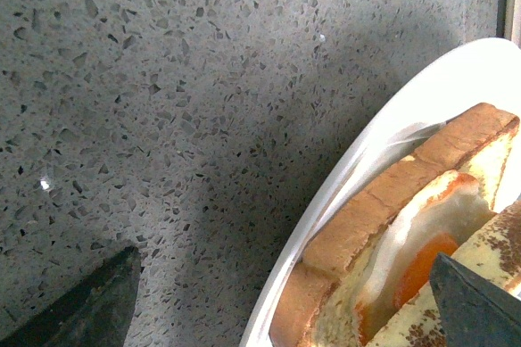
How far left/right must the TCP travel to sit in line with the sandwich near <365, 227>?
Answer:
Right 34 mm.
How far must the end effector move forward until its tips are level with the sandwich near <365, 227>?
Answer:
33 mm.
